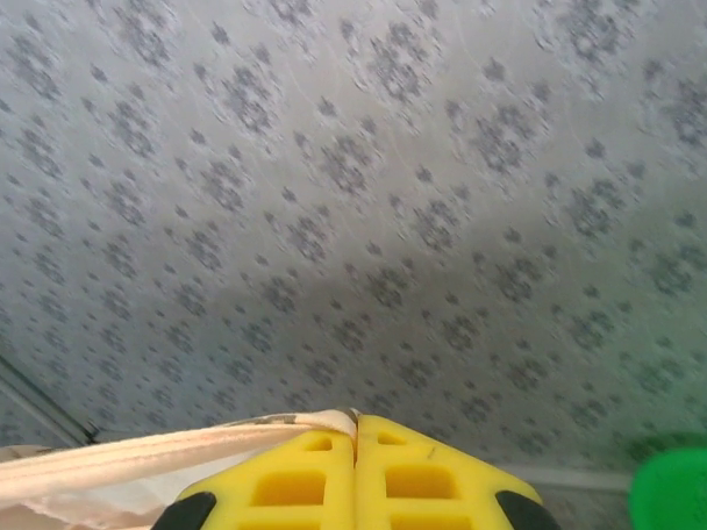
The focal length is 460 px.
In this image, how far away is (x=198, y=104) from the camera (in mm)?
349

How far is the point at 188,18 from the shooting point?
12.15 inches

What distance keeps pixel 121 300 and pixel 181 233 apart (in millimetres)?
166

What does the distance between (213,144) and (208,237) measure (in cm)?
10.3

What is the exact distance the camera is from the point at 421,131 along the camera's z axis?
32.3 centimetres

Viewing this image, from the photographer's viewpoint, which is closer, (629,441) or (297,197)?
(297,197)

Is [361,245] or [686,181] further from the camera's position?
[361,245]

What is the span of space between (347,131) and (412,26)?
3.34 inches

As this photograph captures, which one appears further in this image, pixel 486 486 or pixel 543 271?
pixel 543 271

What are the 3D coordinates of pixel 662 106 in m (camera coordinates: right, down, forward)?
(0.188, -0.097, 0.276)

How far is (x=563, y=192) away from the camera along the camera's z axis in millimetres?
326

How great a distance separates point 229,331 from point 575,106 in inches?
16.41

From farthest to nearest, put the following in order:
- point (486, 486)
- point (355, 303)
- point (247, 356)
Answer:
point (247, 356) → point (355, 303) → point (486, 486)

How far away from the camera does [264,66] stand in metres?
0.319

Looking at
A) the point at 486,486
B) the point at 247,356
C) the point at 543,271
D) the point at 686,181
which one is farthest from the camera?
the point at 247,356

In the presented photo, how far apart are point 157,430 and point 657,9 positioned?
843mm

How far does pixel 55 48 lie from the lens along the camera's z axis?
347 millimetres

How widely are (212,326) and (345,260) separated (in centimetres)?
21.1

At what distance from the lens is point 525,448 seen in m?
0.544

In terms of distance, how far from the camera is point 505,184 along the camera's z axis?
333 millimetres

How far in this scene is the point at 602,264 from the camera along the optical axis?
0.357 m

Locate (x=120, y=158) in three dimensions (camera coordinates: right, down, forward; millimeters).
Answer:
(-208, -95, 402)

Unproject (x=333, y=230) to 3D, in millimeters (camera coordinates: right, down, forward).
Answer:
(-18, -30, 398)
